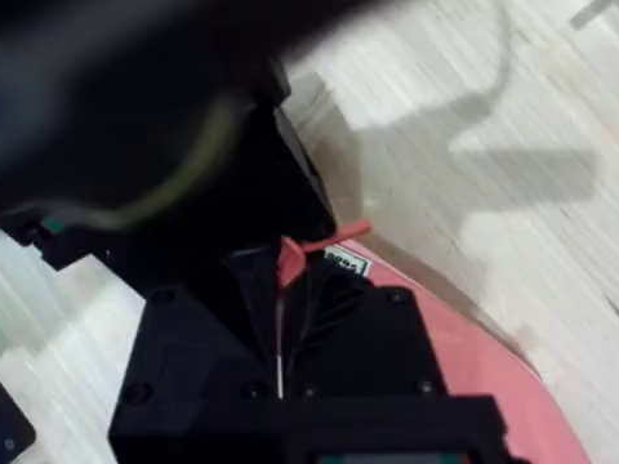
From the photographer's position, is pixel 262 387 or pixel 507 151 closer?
pixel 262 387

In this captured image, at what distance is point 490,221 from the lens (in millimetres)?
294

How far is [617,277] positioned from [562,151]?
0.264 ft

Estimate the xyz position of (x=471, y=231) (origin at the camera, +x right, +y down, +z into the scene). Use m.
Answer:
(0.098, 0.000, 0.296)

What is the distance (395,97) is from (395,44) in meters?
0.032

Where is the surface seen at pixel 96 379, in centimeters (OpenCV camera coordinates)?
(-15.7, 10.9, 34.0)

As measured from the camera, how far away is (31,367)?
1.135 ft

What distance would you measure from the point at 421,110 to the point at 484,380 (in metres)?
0.161

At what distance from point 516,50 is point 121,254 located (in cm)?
24.8

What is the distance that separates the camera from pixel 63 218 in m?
0.148

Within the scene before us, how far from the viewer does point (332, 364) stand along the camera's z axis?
0.468 feet

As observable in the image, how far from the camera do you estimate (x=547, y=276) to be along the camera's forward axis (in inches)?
11.54

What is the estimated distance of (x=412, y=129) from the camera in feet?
0.966

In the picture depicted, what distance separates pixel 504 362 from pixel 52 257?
0.802ft

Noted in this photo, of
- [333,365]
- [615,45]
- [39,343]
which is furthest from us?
[39,343]

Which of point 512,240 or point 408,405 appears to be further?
point 512,240

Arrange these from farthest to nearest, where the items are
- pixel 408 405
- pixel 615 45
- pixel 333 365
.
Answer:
pixel 615 45
pixel 333 365
pixel 408 405

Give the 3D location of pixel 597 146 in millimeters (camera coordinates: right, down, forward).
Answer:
(165, -50, 283)

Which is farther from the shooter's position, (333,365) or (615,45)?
(615,45)

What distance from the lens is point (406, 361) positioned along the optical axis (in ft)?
0.468

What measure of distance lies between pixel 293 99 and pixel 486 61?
0.384 ft

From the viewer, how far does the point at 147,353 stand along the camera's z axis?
140mm

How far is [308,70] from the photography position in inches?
11.76
